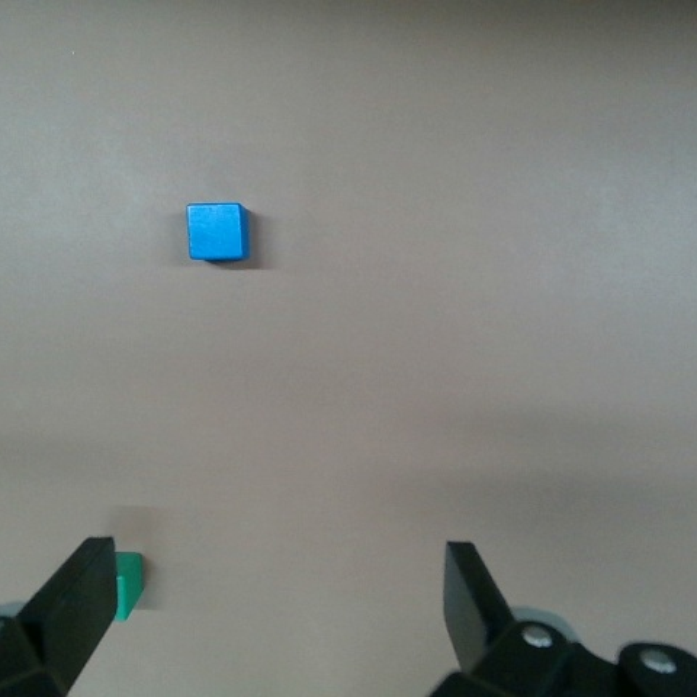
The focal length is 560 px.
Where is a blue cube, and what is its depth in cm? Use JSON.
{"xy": [217, 234], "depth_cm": 51.0}
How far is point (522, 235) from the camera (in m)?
0.552
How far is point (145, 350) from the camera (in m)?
0.572
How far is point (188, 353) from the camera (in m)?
0.572
